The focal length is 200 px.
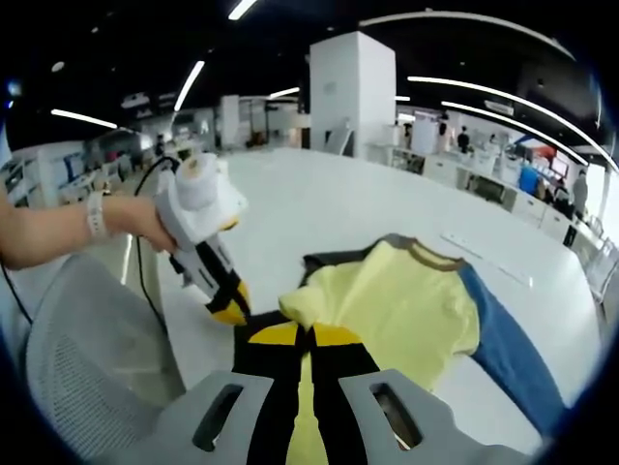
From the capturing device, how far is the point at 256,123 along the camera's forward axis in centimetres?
639.9

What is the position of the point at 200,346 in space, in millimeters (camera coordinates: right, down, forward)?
(-134, 144, 207)

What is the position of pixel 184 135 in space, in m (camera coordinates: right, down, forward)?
(-3.487, -2.802, 4.635)

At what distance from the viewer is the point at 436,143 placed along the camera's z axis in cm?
203.3

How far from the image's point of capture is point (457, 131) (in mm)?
5153

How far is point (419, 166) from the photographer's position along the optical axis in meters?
4.190

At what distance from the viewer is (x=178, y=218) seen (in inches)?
6.20

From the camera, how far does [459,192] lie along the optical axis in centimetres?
77.5

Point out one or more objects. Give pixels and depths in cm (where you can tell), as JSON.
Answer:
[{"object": "grey mesh chair", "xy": [87, 358]}, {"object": "blue template", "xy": [508, 349]}, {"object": "white pillar", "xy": [353, 92], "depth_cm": 233.7}]

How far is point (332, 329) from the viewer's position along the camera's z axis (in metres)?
0.097

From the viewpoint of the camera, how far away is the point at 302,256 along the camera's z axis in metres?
0.379

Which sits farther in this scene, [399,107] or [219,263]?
[399,107]

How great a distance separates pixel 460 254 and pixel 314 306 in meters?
0.429

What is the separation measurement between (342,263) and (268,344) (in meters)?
0.283

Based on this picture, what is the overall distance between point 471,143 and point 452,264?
282.68 inches

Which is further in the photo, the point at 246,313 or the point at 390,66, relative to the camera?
the point at 390,66

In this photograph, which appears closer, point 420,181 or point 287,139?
point 420,181

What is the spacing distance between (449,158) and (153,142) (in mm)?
6903
